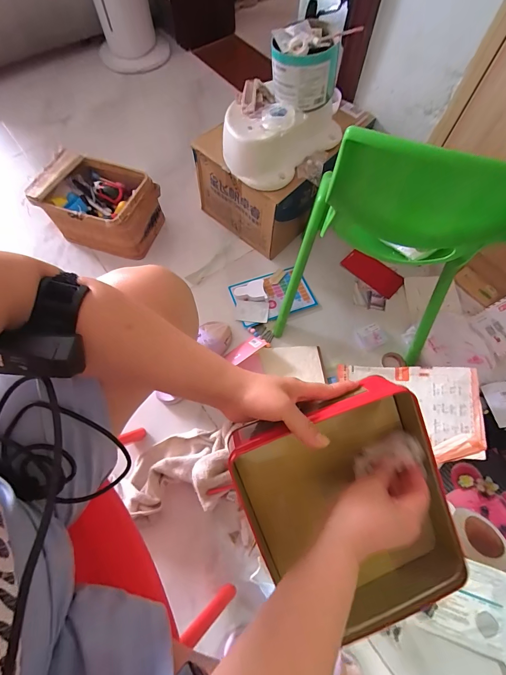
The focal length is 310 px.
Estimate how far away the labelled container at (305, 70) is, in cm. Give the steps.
Edge pixels: (306, 19), (306, 112)
Real size ≈ 19.6 cm
Size in the image = 112 - 19 = 93 px
Distance = focal length * real size / size in the image = 310 * 19.6 / 93 = 65.3 cm
